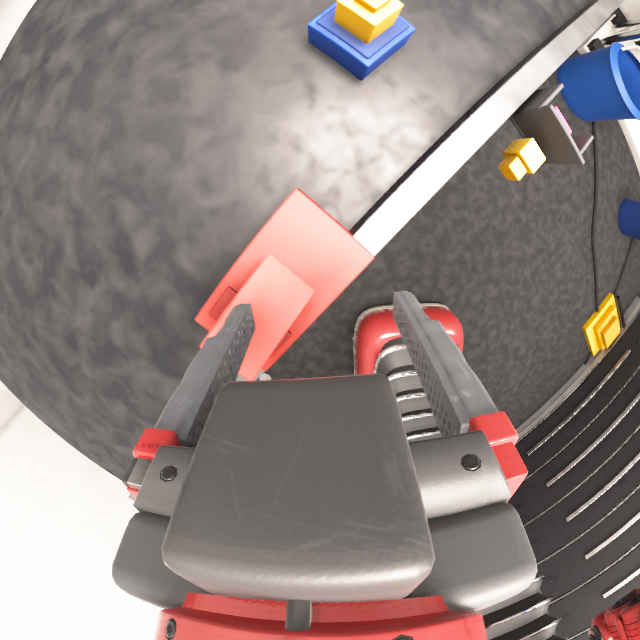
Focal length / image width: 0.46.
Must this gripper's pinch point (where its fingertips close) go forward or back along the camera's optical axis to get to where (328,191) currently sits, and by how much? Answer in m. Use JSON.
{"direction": "forward", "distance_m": 0.101}

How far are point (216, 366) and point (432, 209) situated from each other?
119.5 cm

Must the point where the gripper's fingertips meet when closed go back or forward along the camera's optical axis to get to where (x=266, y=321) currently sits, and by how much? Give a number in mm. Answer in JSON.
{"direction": "forward", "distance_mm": 82}

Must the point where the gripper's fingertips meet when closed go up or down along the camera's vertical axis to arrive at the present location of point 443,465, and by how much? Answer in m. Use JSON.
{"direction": "down", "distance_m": 0.036}

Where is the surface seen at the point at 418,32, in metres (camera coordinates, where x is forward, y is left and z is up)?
(0.190, -0.102, 0.298)

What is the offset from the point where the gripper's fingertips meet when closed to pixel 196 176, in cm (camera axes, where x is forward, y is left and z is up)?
(8.8, 12.6, 13.9)

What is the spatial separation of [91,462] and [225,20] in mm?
1862

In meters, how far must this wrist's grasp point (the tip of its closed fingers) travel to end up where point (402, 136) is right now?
0.207

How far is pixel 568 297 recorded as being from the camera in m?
1.270

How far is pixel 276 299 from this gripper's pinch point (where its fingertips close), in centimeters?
9.4

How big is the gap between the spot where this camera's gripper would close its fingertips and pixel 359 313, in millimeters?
1084

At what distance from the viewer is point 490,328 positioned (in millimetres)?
1336

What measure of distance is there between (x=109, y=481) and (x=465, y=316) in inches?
81.13

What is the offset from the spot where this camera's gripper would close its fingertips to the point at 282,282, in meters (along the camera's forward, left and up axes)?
(0.086, 0.034, 0.027)

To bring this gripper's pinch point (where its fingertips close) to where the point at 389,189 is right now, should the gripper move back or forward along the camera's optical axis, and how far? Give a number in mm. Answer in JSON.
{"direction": "forward", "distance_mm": 94}

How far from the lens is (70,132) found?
21.3 centimetres

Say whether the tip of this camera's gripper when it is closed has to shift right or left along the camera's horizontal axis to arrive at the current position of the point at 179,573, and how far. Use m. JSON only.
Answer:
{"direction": "left", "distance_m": 0.018}

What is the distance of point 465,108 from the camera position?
228 millimetres

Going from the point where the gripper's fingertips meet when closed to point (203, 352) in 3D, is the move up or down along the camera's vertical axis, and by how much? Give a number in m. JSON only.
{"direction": "down", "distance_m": 0.020}

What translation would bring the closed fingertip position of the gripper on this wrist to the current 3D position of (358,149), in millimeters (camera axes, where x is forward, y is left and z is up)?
(83, -36, 159)
